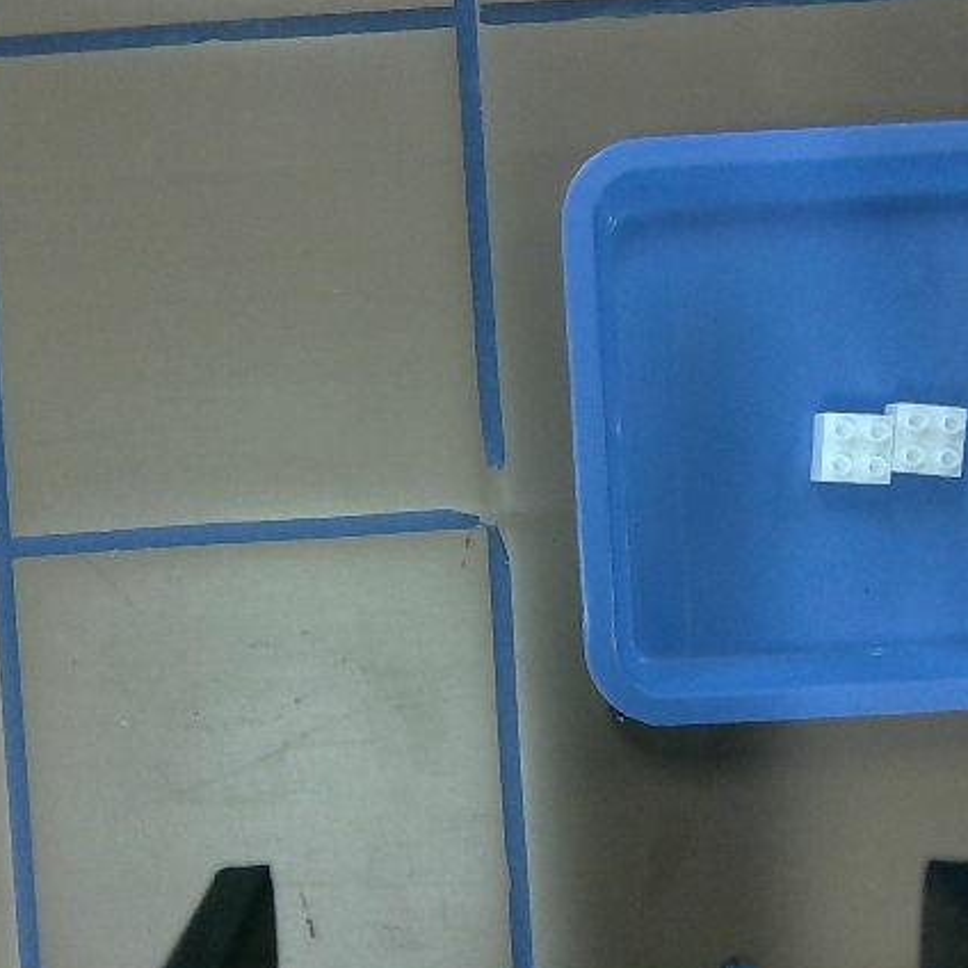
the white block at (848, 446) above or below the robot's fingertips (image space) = above
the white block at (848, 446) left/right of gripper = right
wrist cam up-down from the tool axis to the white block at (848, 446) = up 45 mm
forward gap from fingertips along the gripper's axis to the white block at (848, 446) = 337 mm
